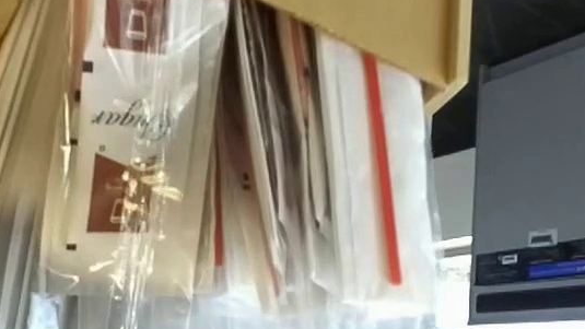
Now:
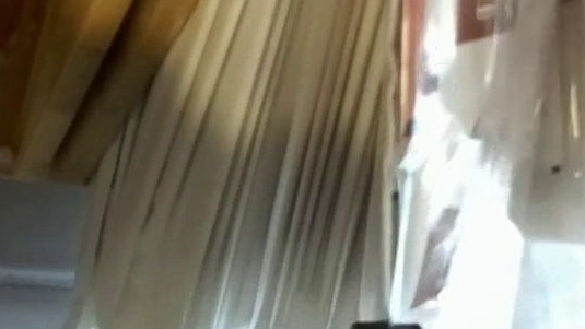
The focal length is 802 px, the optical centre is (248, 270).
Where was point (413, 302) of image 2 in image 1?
[91, 321]
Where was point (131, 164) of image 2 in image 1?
out of view
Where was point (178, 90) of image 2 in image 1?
out of view
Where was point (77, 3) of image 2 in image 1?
out of view
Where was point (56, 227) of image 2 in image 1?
out of view
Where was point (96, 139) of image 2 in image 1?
out of view
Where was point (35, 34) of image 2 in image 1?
out of view
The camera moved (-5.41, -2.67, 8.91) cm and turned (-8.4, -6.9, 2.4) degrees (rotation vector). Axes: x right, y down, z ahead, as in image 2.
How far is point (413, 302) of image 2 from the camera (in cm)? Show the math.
Same point in image 1: (91, 321)
Lens distortion: small
Corrected for the turn = (91, 321) rotated by (8.4, 6.9, -2.4) degrees = (189, 208)
Shift in x = 189 - 413 = -224 px
Pixels from centre = 189 - 248 = -59 px
Depth = (focal length * move right - pixels from centre * move ahead) / shift = (802 * (-5.41) - (-59) * 8.91) / (-224) = (-4338.82 - (-525.69)) / (-224) = -3813.13 / (-224) = 17.0 cm
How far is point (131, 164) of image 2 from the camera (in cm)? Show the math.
Same point in image 1: out of view, so can't triangulate
Depth ≈ 20.7 cm
